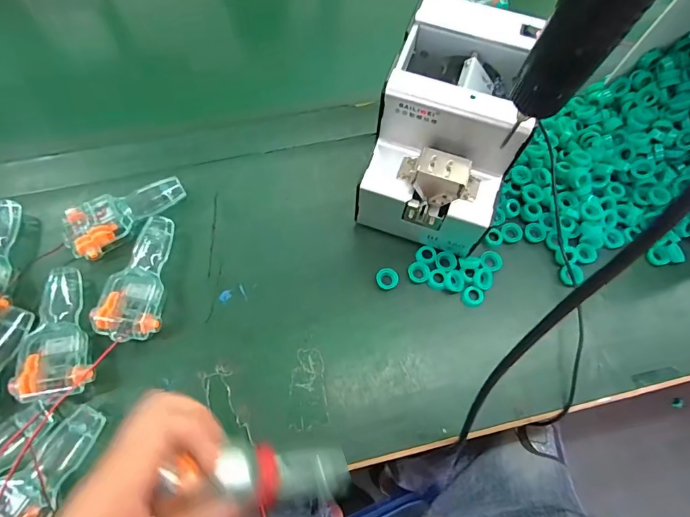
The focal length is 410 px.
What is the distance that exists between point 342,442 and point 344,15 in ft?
5.934

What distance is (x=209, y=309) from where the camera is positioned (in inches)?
16.07

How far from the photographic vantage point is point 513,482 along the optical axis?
51.5 cm

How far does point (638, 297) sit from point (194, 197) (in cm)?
48.9

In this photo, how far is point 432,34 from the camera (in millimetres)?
372

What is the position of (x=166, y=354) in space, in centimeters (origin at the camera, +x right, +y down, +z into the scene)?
(-17.1, 9.2, 39.1)

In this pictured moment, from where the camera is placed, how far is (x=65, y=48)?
1.193 meters

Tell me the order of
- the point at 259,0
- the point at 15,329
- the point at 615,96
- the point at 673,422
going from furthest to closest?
the point at 259,0, the point at 673,422, the point at 615,96, the point at 15,329

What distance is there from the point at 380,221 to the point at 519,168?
187 mm

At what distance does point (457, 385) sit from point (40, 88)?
141.8cm

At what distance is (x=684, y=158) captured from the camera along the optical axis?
462mm

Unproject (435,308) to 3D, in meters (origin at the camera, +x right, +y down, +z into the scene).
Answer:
(0.091, 0.050, 0.411)

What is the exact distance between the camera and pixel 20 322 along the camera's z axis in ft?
1.251

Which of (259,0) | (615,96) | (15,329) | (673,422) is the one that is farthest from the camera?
(259,0)

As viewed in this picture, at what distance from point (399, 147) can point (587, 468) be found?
1177 mm

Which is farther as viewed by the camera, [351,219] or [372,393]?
[351,219]

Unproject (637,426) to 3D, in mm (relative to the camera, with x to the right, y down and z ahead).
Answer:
(737, 424, 1025)

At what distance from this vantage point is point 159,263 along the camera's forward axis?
1.353 ft

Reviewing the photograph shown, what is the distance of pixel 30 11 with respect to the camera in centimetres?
109.6

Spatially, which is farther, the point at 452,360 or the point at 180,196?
the point at 180,196

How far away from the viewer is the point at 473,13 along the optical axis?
0.360 metres

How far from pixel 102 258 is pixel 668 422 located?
123.6 cm
